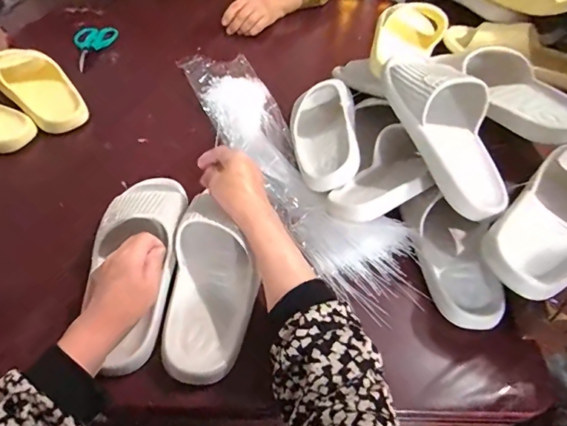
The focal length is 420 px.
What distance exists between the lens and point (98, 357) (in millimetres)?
425

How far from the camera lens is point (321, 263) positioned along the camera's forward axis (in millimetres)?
544

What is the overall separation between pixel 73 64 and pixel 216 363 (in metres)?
0.671

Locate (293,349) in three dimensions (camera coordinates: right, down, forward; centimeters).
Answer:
(0.8, 12.2, 37.7)

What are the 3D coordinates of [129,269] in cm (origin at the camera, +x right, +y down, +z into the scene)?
(-16.3, 5.9, 44.3)

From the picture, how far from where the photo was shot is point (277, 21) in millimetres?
990

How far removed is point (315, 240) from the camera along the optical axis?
55.8 centimetres

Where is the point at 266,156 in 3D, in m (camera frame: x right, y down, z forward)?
(-0.027, -0.087, 0.653)

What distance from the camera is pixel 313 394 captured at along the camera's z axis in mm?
356

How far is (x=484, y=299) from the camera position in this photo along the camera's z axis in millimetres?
524

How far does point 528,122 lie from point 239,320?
1.485 feet

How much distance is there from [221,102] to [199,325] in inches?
15.92

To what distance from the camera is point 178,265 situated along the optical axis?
501mm

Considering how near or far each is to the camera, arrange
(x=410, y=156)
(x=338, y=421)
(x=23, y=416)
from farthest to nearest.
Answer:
(x=410, y=156) → (x=23, y=416) → (x=338, y=421)

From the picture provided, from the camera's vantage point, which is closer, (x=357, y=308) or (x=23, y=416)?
(x=23, y=416)

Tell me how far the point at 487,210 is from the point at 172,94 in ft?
1.957

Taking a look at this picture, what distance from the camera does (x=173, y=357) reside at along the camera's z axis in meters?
0.436

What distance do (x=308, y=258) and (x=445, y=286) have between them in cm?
17.2

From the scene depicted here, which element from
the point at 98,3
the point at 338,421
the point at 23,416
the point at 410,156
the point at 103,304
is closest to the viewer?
the point at 338,421

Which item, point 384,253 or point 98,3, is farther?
point 98,3

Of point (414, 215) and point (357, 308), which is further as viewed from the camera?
point (414, 215)

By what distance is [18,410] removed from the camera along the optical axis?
0.359 meters

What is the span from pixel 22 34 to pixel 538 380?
3.757 ft
